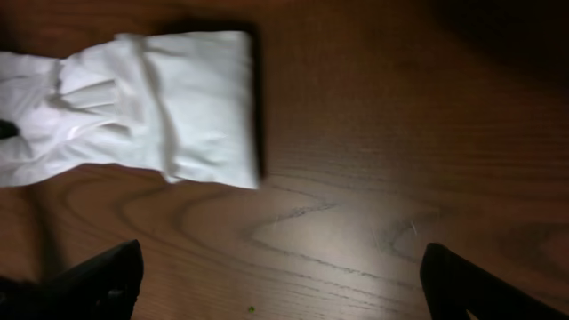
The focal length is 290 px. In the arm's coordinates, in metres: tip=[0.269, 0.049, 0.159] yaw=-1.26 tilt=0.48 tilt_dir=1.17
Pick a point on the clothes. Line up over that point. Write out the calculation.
Clothes: pixel (178, 106)
Where the gripper would land: (353, 176)
Offset right in the picture ≈ -0.164 m
Offset up in the picture ≈ 0.062 m
Picture right, in the arm's axes = (cos(yaw), sin(yaw)) = (cos(-1.26), sin(-1.26)) = (0.306, -0.952)
Picture up, in the arm's axes = (-sin(yaw), cos(yaw)) = (0.952, 0.306)
Move = offset right · picture right + offset up · picture up = -0.164 · (0.306, -0.952) + 0.062 · (0.952, 0.306) = (0.009, 0.175) m
Target = tip + move = (0.269, 0.049) + (0.009, 0.175) = (0.278, 0.224) m
Distance to move = √(0.009² + 0.175²) = 0.175 m
Lined up already (within 0.02 m)? 0.175 ≥ 0.02, so no
